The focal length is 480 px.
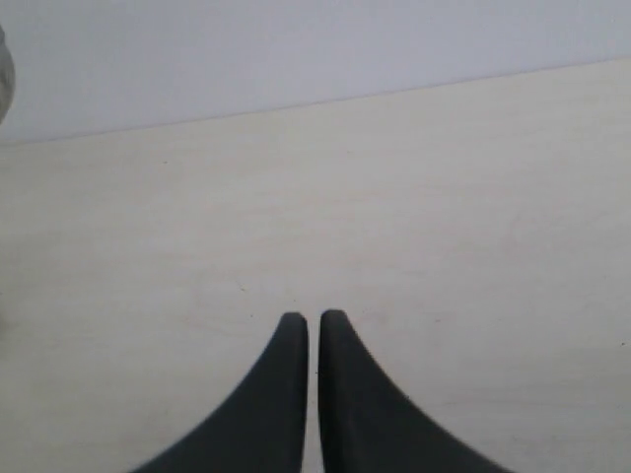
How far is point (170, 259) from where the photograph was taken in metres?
0.394

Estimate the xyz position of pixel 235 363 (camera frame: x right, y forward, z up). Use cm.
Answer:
(-5.0, 30.9, -9.3)

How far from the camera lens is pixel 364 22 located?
46.2cm

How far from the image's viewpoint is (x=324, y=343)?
10.0cm

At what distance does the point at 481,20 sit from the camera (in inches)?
17.99

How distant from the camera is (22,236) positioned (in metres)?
0.459

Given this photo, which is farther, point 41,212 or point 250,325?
point 41,212

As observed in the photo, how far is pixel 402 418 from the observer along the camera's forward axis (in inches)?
2.94

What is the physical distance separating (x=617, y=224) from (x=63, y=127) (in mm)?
547

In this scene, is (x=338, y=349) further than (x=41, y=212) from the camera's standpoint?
No

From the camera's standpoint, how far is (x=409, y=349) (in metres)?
0.293

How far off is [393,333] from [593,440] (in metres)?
0.114

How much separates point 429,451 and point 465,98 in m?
0.461

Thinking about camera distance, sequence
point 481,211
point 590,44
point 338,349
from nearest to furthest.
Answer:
point 338,349 < point 481,211 < point 590,44

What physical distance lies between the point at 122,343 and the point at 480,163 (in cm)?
31.3

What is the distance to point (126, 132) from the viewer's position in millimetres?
558

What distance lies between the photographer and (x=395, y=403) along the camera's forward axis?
79mm

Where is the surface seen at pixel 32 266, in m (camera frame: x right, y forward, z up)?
(-0.242, 0.421, -0.043)

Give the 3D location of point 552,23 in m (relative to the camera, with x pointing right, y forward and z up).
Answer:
(0.221, 0.456, 0.180)

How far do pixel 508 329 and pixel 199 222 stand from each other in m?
0.259

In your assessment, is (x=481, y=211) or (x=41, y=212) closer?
(x=481, y=211)

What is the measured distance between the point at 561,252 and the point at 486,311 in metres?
0.073

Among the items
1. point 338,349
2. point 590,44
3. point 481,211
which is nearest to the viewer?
point 338,349
